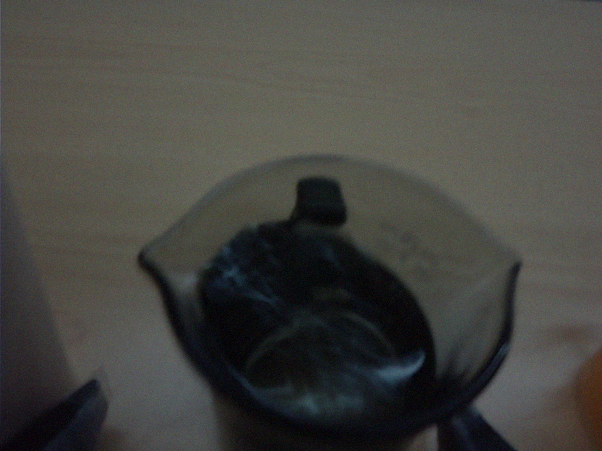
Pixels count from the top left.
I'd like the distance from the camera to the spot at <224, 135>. 204 millimetres
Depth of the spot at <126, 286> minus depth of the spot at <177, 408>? 26 millimetres
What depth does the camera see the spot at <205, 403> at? 115 millimetres
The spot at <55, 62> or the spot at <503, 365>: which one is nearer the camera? the spot at <503, 365>
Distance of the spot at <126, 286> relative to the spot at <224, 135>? 92 millimetres
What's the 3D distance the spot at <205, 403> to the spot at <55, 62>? 223 millimetres
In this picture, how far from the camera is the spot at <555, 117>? 242 millimetres
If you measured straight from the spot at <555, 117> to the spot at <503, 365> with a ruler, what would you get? 173 millimetres
